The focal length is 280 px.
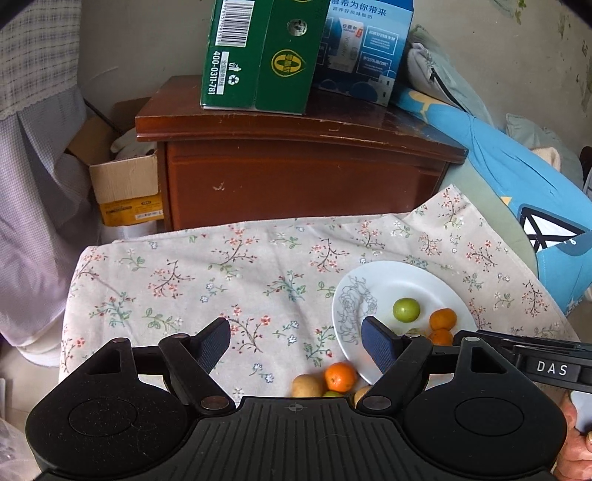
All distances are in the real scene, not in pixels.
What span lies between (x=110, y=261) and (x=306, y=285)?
0.251 meters

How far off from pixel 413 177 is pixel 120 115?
2.242ft

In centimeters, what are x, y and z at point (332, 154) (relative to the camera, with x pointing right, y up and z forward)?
(4.6, 13.2, 34.2)

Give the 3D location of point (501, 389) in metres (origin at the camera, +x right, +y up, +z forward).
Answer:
(0.055, -0.036, 0.052)

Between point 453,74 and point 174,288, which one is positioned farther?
point 453,74

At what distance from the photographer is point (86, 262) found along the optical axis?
0.277 m

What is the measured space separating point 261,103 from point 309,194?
0.507 feet

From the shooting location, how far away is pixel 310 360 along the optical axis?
0.856ft

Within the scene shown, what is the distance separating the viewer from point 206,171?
0.306m

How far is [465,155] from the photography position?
0.399 m

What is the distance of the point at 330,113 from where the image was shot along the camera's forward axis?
0.325 metres

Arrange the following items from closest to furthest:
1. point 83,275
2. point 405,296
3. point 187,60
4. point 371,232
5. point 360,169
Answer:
point 83,275 → point 405,296 → point 360,169 → point 371,232 → point 187,60

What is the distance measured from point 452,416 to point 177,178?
0.335m

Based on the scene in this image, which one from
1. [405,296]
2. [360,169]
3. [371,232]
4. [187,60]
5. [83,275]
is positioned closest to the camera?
[83,275]

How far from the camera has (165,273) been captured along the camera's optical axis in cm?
30.5

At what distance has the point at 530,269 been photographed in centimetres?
30.0

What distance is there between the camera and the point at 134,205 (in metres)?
0.435

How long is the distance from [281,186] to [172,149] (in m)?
0.150

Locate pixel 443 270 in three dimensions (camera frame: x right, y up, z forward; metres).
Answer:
(0.231, -0.023, 0.391)

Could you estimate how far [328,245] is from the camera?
0.378m

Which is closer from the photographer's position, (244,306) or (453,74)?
(244,306)

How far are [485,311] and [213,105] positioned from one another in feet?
1.534
